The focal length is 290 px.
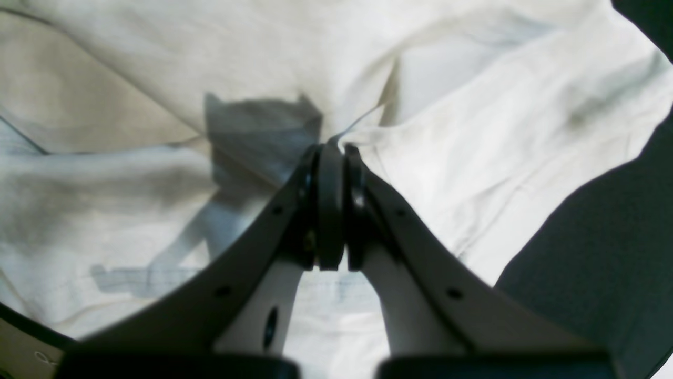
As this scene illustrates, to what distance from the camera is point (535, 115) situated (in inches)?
4.78

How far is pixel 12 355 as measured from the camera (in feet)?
0.49

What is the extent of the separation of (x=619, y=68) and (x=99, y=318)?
0.833 ft

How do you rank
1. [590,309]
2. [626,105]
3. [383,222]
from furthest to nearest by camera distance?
[590,309]
[626,105]
[383,222]

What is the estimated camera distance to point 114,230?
0.12 m

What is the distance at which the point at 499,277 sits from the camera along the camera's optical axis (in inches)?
6.41

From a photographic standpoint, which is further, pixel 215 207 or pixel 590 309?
pixel 590 309

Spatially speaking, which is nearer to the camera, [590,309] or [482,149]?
[482,149]

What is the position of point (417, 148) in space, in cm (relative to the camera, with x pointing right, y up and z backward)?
(3.4, 1.8, -12.1)

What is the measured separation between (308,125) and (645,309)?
0.26m

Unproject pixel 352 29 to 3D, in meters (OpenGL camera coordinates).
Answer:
(0.005, 0.056, -0.101)

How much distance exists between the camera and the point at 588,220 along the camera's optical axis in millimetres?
156

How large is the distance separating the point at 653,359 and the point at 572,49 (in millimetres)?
259

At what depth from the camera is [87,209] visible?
0.364 ft

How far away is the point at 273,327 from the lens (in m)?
0.07

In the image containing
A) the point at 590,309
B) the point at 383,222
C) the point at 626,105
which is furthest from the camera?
the point at 590,309

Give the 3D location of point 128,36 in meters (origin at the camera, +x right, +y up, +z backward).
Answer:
(-0.068, 0.050, -0.093)

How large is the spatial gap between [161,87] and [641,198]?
0.784 feet

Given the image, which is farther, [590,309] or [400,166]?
[590,309]

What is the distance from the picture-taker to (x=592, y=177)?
14.1 cm

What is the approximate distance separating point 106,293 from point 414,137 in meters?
0.15

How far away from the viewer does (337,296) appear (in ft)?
0.48
